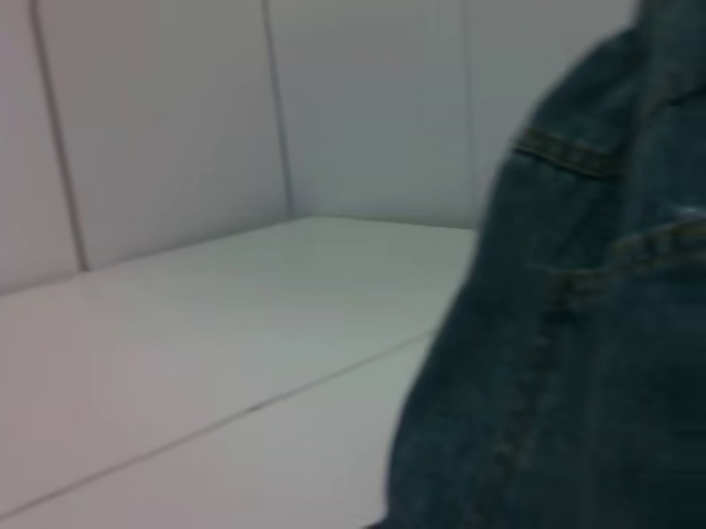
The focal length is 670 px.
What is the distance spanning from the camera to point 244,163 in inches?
41.94

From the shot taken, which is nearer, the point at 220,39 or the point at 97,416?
the point at 97,416

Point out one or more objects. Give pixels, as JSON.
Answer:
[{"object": "tan-stitched denim", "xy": [574, 363]}]

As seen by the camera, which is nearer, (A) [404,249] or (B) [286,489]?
(B) [286,489]

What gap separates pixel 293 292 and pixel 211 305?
86mm

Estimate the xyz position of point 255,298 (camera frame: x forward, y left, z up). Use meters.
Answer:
(0.698, 0.094, -0.031)

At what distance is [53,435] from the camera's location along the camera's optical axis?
434 mm

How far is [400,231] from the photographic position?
933mm

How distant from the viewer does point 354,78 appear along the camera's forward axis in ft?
3.304

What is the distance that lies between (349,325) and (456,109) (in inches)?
17.39

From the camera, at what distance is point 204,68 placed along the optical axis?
999 mm

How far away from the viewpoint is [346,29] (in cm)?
99.1

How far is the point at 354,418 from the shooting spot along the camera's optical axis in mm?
403

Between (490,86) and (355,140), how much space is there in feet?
0.821

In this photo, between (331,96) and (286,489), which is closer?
(286,489)

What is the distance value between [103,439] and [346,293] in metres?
0.300

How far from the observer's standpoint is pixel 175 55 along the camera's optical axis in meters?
0.967

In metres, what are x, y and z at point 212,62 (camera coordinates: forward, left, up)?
(1.006, 0.199, 0.307)
